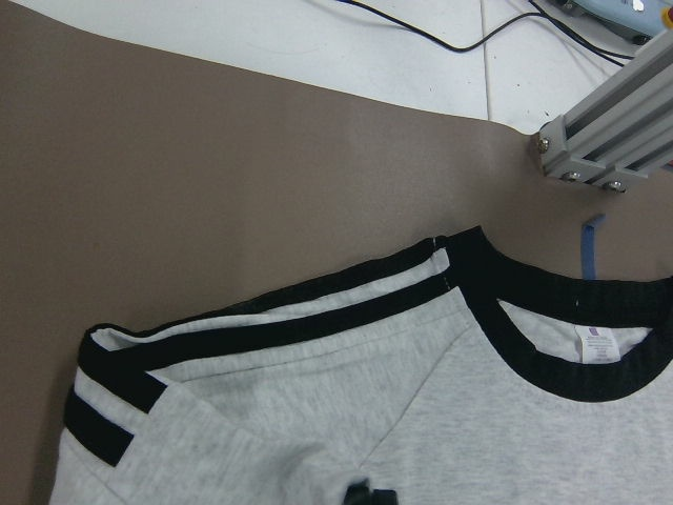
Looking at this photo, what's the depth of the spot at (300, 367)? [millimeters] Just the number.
234
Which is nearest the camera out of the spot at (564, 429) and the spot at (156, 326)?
spot at (156, 326)
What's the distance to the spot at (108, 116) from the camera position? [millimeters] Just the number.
246
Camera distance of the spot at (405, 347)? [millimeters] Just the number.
254
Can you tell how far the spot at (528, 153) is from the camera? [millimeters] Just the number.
318
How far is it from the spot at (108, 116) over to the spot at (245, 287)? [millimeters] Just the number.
111
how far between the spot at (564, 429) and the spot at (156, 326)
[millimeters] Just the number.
218
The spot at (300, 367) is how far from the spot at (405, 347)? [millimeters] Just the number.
57
